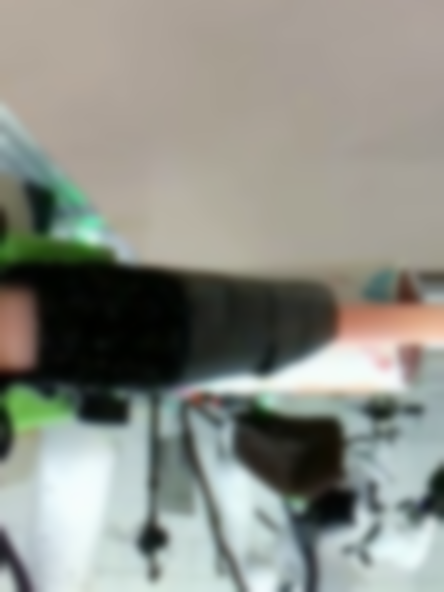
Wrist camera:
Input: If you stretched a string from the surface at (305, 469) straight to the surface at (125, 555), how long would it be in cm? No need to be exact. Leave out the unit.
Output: 334
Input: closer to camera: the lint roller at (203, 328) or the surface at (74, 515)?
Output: lint roller at (203, 328)
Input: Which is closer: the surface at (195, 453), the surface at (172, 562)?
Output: surface at (195, 453)
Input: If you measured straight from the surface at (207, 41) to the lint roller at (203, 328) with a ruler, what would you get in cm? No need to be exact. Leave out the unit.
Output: 34
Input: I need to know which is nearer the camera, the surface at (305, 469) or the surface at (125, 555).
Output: surface at (305, 469)
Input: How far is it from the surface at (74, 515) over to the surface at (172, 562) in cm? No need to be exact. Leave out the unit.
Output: 307
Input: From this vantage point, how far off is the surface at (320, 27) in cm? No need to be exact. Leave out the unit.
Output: 39
